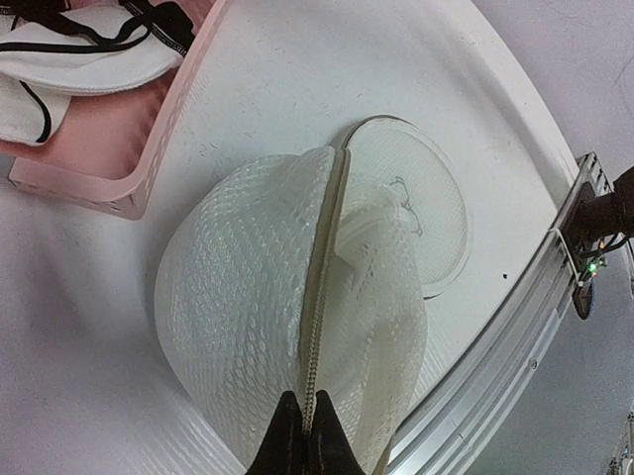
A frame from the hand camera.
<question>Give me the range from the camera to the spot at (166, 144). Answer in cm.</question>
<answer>21.3 cm from the camera.</answer>
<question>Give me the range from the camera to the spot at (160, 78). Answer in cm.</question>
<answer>22.4 cm from the camera.</answer>
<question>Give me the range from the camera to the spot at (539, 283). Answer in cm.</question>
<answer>32.9 cm from the camera.</answer>
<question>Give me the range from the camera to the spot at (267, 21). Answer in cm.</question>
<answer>28.1 cm from the camera.</answer>
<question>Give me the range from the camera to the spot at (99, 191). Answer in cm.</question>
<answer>12.2 cm from the camera.</answer>
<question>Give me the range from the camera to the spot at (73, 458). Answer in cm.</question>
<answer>14.4 cm from the camera.</answer>
